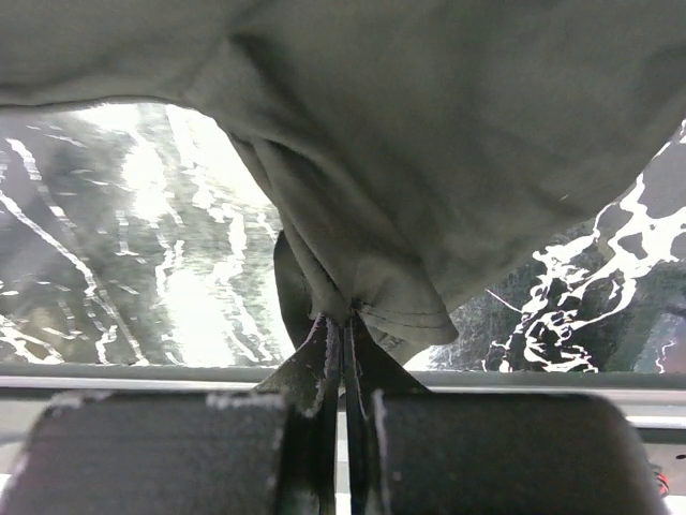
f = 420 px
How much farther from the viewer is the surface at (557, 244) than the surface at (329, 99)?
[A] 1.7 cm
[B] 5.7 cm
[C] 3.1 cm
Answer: C
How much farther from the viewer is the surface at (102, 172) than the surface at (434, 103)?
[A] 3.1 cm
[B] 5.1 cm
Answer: A
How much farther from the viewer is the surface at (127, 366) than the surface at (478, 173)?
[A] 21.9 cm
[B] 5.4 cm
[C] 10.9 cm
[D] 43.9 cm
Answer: C
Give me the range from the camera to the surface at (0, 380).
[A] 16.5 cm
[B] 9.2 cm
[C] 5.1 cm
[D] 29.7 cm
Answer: D
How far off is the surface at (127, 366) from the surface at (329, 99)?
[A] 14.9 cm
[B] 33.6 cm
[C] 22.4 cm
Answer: C
